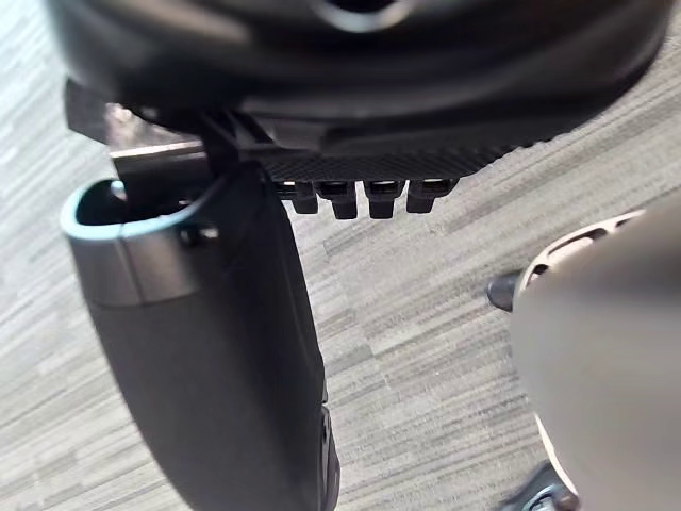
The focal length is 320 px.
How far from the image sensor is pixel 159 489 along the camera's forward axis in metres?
0.728

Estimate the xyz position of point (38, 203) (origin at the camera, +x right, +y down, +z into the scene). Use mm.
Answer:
(-961, -177, 983)

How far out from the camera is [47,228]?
0.955 metres

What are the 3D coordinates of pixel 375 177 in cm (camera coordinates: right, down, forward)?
(0.7, -2.1, 8.1)

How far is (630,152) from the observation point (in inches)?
19.23

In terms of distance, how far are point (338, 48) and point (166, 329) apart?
4.2cm

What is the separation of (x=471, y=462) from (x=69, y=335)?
1032 millimetres

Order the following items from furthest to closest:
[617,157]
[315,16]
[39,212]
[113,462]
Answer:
[39,212] → [113,462] → [617,157] → [315,16]

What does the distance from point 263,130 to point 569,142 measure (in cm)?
61.6

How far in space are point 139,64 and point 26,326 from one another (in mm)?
1300

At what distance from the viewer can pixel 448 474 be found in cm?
55.1

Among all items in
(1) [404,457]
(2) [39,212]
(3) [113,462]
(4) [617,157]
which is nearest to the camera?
(4) [617,157]

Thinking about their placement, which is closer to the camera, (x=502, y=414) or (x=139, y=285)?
(x=139, y=285)

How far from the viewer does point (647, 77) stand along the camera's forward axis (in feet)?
1.623

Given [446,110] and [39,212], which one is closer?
[446,110]

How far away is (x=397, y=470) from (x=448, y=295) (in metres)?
0.327

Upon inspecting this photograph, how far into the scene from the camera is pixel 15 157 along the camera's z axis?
1057 mm

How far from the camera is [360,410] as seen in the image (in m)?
0.600

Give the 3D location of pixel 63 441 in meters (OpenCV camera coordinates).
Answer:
(-0.754, 0.478, 0.832)

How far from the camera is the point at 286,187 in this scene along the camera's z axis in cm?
9.7

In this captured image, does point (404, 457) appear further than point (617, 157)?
Yes

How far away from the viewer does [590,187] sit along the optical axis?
500mm
